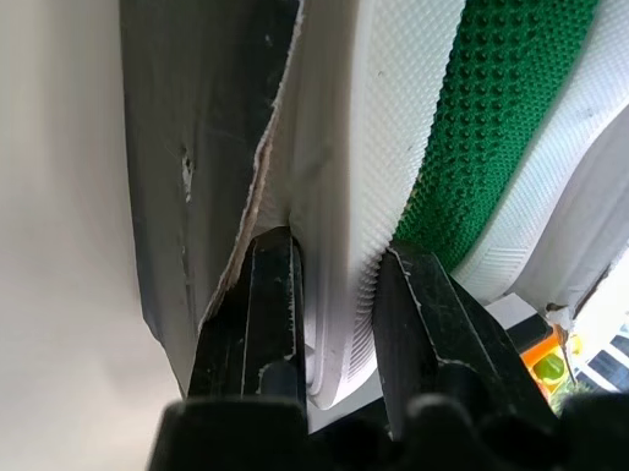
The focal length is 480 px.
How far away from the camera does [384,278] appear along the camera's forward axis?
3.39 inches

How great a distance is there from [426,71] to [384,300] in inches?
1.53

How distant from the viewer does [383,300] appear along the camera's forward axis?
8.7 centimetres

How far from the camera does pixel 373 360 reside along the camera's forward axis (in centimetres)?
10.4

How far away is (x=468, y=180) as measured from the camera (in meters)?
0.11

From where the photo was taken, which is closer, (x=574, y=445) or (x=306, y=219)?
(x=574, y=445)

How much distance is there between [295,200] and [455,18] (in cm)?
3.8

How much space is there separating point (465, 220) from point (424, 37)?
5.3 centimetres

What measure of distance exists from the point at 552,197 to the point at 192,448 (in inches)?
4.11

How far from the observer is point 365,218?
0.258 ft

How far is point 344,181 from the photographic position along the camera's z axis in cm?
7.5

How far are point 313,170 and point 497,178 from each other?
50 millimetres

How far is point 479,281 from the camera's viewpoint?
0.13 metres

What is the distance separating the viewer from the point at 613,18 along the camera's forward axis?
9.6 cm

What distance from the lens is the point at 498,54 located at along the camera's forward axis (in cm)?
9.0

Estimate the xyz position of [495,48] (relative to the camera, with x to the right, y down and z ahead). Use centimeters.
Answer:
(3.3, -3.4, 8.9)

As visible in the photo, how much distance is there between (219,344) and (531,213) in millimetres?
86

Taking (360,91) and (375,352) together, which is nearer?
(360,91)

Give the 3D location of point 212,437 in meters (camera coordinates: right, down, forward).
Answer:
(-0.011, 0.023, 0.054)

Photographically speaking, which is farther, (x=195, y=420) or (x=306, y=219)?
(x=306, y=219)

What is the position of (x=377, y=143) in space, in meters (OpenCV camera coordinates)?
(0.010, -0.014, 0.075)
